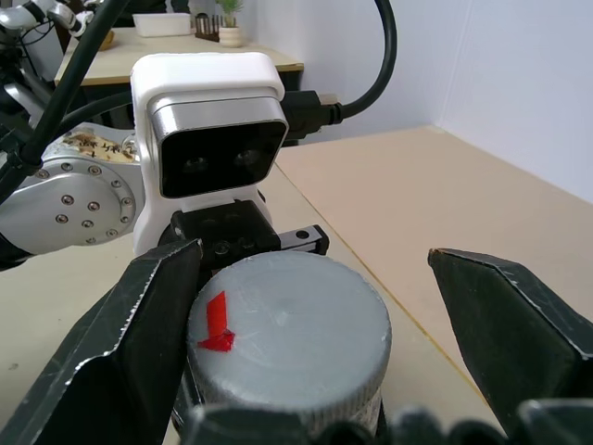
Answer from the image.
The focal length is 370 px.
Figure out whether the lid at pixel 291,338 or point 58,133 is nearer the camera.

The lid at pixel 291,338.

what is distance of point 287,272 to the camera

Around 95 mm.

Depth reading at point 44,197?

Around 174 mm.

distance camera point 129,222

Around 199 mm.

Which is the more distant of point 316,229 and point 456,321?

Point 316,229.

